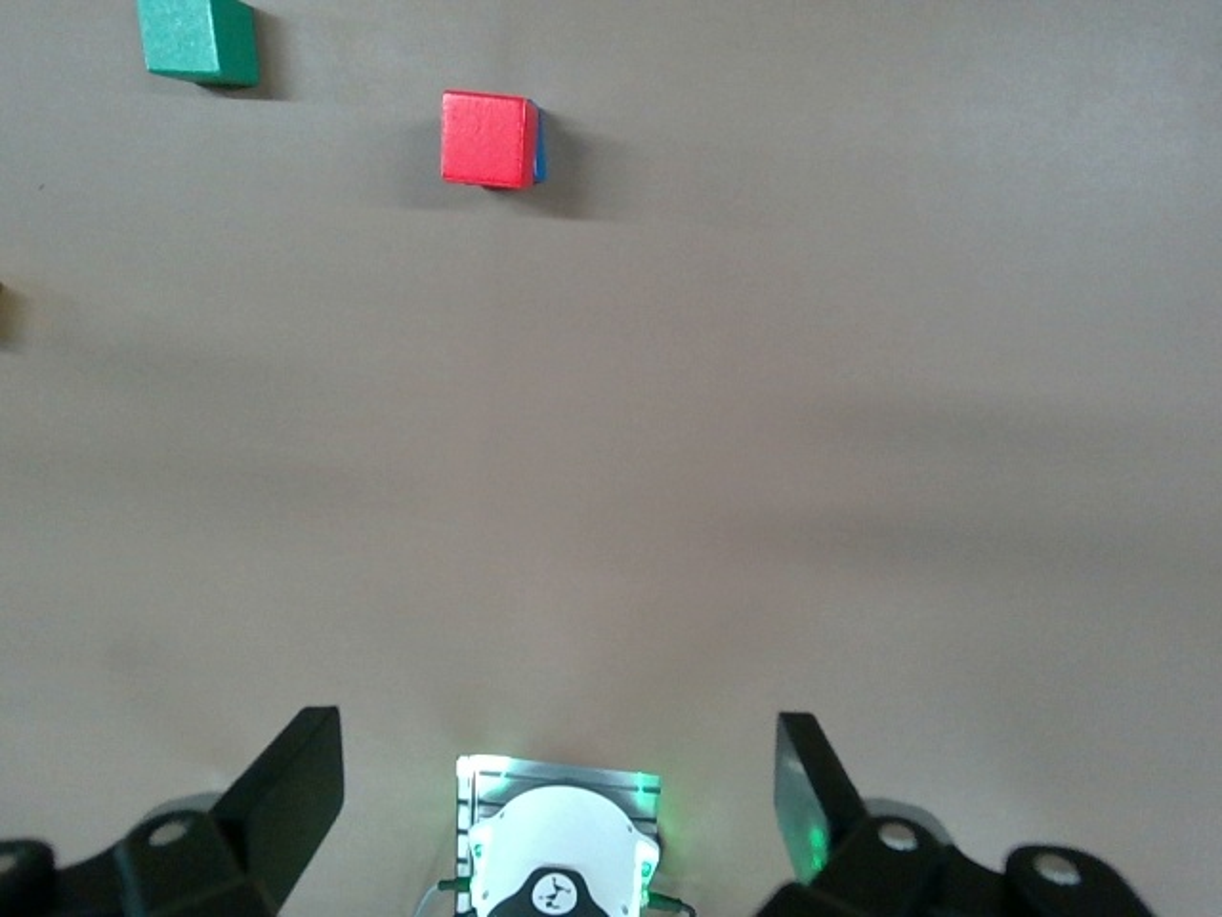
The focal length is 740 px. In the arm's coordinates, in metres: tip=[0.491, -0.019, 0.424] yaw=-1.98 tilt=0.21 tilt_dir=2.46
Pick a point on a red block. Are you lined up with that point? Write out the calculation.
Red block: at (487, 138)
Where the gripper would land: (627, 363)
Offset right in the image ≈ -0.079 m
Offset up in the image ≈ 0.153 m
Image right, in the arm's axes = (cos(yaw), sin(yaw)) = (cos(-1.98), sin(-1.98)) = (-0.398, -0.917)
Image up, in the arm's axes = (-sin(yaw), cos(yaw)) = (0.917, -0.398)
Move = offset right × image right + offset up × image up = -0.079 × (-0.398, -0.917) + 0.153 × (0.917, -0.398) = (0.172, 0.012) m
Target = tip + move = (0.491, -0.019) + (0.172, 0.012) = (0.663, -0.007) m
Length of the move = √(0.172² + 0.012²) = 0.172 m
Lined up (within 0.02 m)? 0.172 ≥ 0.02, so no
